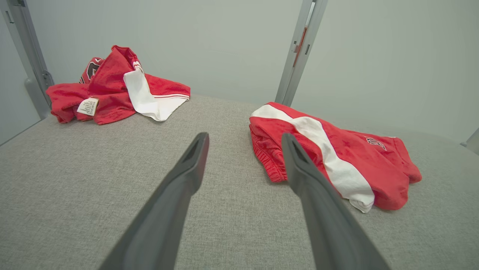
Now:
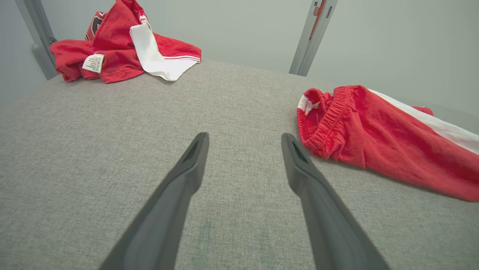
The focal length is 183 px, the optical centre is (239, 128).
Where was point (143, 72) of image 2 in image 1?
[134, 112]
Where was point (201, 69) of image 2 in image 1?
[190, 107]
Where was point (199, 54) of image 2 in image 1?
[188, 92]
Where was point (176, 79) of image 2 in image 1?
[165, 119]
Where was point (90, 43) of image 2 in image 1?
[85, 86]
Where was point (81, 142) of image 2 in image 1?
[73, 186]
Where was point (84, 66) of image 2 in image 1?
[78, 110]
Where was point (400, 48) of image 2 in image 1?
[373, 79]
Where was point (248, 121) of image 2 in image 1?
[232, 159]
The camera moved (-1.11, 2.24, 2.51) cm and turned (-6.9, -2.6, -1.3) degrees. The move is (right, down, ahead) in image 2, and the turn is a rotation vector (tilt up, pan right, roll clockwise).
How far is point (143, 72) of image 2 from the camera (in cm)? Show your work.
In image 1: (134, 112)
Lens distortion: small
Corrected for the turn = (134, 112) rotated by (6.9, 2.6, 1.3) degrees = (144, 88)
Parallax in y = 88 - 72 = 16 px
Pixels from centre = 88 - 128 = -40 px
Depth = (focal length × move down - pixels from centre × move ahead) / parallax = (183 × 2.24 - (-40) × 2.51) / 16 = (409.92 - (-100.4)) / 16 = 510.32 / 16 = 31.9 cm
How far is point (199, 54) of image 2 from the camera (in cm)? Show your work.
In image 1: (188, 92)
Lens distortion: small
Corrected for the turn = (188, 92) rotated by (6.9, 2.6, 1.3) degrees = (196, 68)
Parallax in y = 68 - 54 = 14 px
Pixels from centre = 68 - 128 = -60 px
Depth = (focal length × move down - pixels from centre × move ahead) / parallax = (183 × 2.24 - (-60) × 2.51) / 14 = (409.92 - (-150.6)) / 14 = 560.52 / 14 = 40.0 cm
